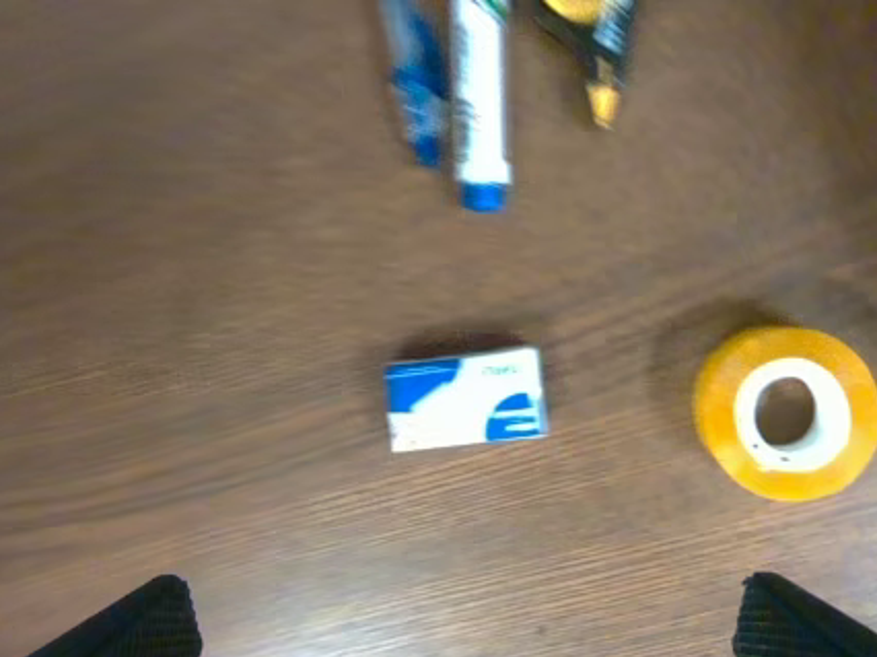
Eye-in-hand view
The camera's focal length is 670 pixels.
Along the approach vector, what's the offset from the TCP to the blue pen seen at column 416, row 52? 18.2 centimetres ahead.
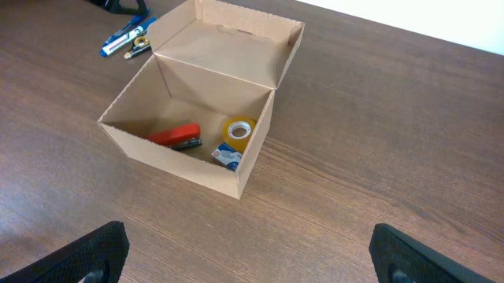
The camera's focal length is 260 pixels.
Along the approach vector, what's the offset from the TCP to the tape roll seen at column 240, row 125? 31.8 centimetres ahead.
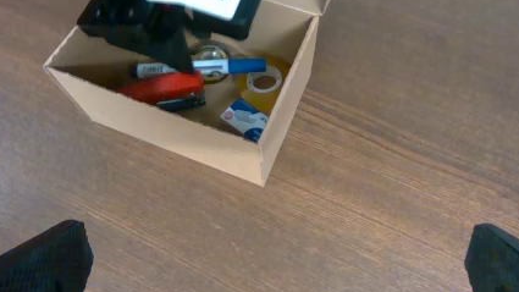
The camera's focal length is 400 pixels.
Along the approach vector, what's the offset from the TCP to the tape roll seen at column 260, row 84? 30.8 centimetres ahead.
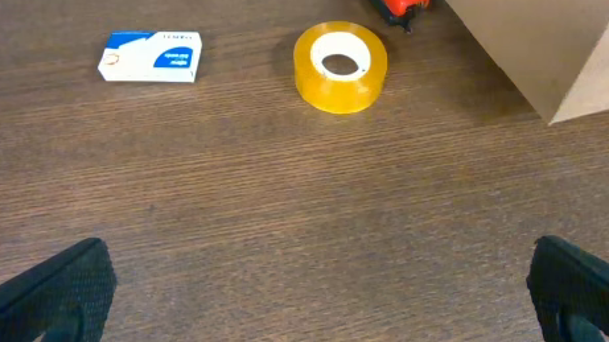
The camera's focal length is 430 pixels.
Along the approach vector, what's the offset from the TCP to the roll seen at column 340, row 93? 14.4 centimetres ahead.
